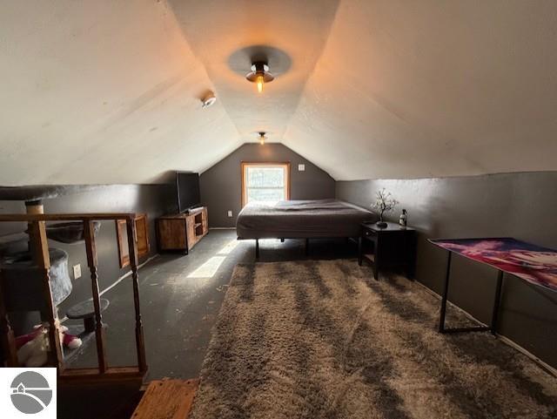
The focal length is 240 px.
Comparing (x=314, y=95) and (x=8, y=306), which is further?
(x=314, y=95)

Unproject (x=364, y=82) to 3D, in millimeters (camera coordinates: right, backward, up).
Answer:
(608, -1695, 901)

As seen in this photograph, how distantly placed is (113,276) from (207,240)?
1.91 m

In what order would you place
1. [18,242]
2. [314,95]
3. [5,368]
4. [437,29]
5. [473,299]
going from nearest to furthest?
[437,29]
[5,368]
[18,242]
[473,299]
[314,95]

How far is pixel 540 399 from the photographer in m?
1.24

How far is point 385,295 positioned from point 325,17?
2.30 meters

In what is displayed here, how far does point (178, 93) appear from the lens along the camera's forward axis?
6.38ft

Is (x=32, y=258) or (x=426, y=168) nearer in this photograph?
(x=32, y=258)

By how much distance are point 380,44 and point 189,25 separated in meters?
1.06

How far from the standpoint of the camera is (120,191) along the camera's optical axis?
2.93 m

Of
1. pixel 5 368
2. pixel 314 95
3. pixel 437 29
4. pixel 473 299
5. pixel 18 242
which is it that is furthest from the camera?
pixel 314 95

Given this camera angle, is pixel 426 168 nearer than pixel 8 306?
No

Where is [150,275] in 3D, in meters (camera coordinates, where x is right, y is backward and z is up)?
(-1.59, -2.96, -0.82)

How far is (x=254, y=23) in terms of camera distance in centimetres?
134

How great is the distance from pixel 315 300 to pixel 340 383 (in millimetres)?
932

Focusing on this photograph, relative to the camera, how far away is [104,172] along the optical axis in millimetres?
2309

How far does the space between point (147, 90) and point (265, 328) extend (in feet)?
6.28

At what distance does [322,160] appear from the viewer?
15.5ft

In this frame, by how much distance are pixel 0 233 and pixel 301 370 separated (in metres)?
2.09

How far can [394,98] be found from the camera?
167 centimetres

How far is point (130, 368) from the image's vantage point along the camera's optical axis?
1397 millimetres

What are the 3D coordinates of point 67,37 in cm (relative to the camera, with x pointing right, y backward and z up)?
(-87, -99, 71)

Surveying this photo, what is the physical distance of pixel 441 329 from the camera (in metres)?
1.78
